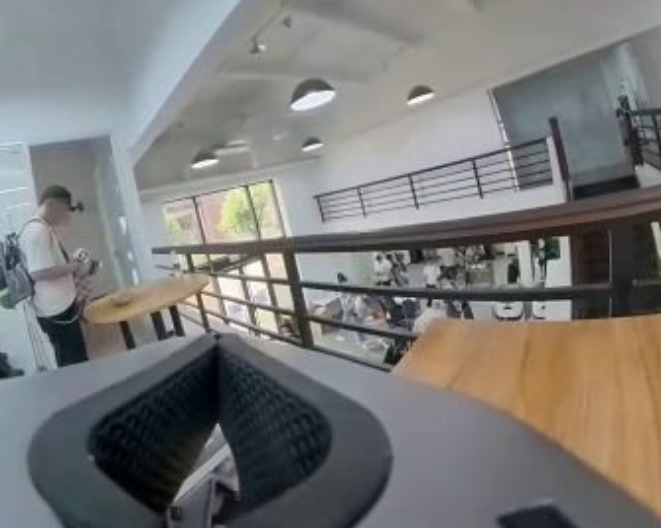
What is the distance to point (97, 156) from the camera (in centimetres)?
272.9

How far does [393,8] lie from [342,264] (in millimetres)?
4941

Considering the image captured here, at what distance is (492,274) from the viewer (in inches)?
280.70

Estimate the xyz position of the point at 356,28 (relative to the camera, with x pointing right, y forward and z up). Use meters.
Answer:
(0.678, 4.060, 3.705)

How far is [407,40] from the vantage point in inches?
194.68

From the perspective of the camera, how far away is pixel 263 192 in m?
6.802

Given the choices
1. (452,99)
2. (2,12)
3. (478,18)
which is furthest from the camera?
(452,99)

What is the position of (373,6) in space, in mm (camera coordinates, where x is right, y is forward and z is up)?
(947, 3624, 3720)

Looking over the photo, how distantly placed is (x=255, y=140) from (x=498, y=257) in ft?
19.770

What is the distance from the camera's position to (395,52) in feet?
17.268

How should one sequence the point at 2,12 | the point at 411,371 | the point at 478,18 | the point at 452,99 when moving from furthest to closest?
1. the point at 452,99
2. the point at 478,18
3. the point at 2,12
4. the point at 411,371

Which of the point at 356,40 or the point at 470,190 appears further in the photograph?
the point at 470,190

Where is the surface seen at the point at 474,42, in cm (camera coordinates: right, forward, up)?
(295.8, 466.9, 378.0)

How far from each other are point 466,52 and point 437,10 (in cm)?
102.7

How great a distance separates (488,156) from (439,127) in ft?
3.692

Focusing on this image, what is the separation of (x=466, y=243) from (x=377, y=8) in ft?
15.299

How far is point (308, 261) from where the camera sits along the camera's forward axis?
19.977 feet

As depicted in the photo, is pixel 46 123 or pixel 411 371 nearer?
pixel 411 371

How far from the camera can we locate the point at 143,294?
1797mm

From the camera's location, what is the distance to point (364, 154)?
6.822m

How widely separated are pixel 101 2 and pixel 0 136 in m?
1.742

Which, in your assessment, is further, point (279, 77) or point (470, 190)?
point (470, 190)

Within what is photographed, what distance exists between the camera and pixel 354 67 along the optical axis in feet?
17.712
